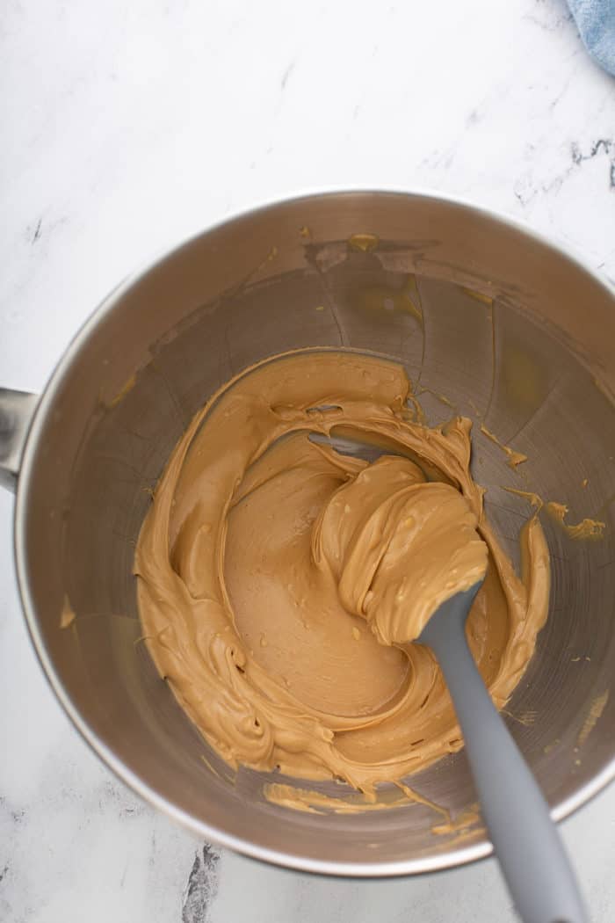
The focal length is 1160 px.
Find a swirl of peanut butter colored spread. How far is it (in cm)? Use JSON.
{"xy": [327, 571], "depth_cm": 43.7}
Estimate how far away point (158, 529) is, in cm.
41.0
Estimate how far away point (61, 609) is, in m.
0.368
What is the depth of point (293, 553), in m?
0.447
